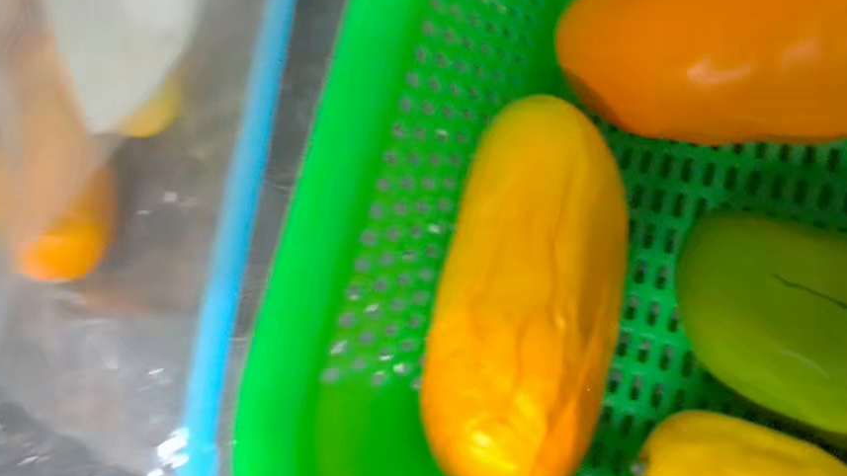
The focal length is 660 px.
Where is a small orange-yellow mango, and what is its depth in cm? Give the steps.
Location: (523, 307)
Opposite edges: (437, 288), (618, 329)
Size in the image = √((618 − 437)² + (329 − 288)²) = 186 px
Actual size ≈ 5.5 cm
Distance from the camera = focal length × actual size / size in the image = 660 × 5.5 / 186 = 19.5 cm
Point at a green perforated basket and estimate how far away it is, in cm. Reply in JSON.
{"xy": [306, 226], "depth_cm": 17.5}
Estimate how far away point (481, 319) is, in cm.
19.3
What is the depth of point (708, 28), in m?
0.181
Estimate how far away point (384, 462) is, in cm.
19.7
